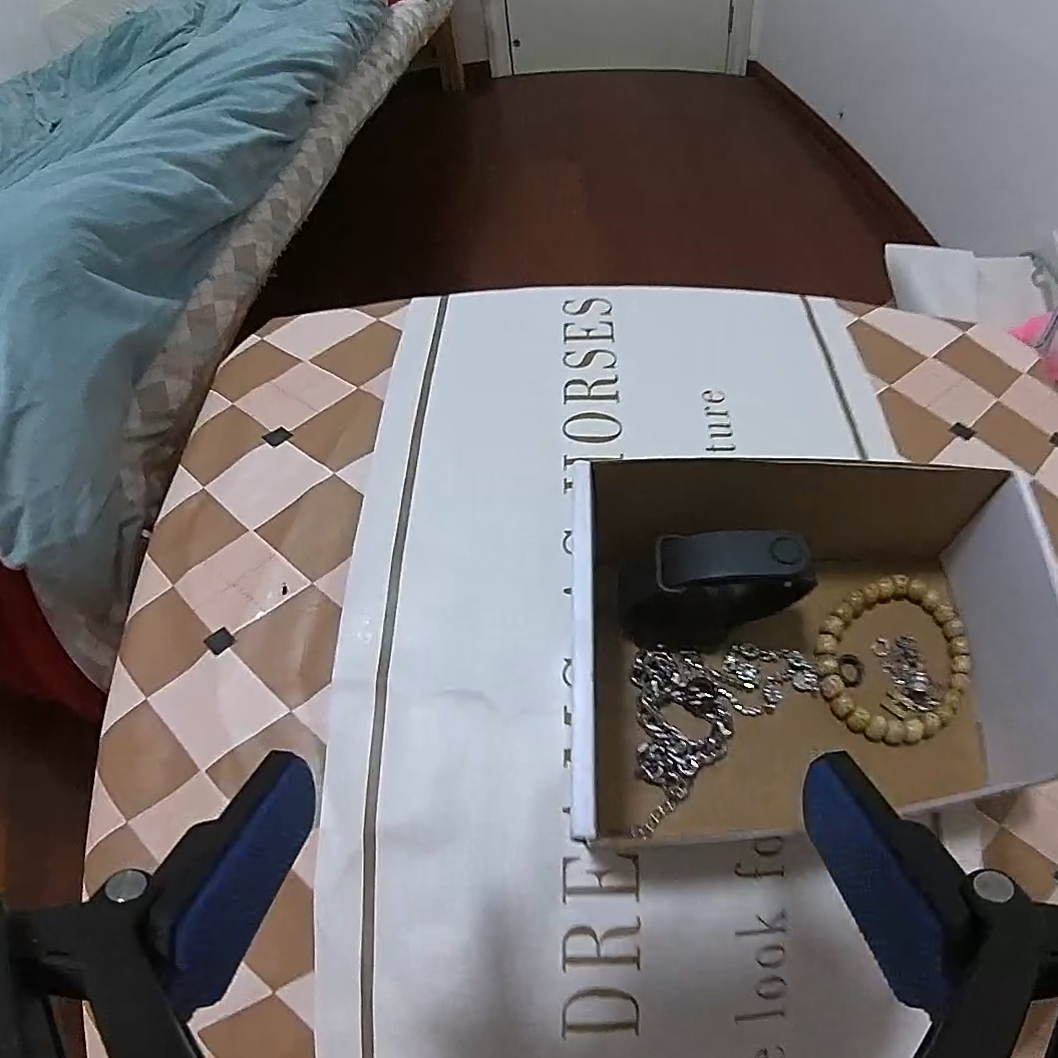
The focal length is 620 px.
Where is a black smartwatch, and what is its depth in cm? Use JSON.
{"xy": [709, 583], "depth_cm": 20.1}
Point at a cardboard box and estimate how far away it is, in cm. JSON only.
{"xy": [960, 529], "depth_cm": 22.7}
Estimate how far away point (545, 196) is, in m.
1.183
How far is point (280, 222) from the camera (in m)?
0.485
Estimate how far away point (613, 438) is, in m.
0.291
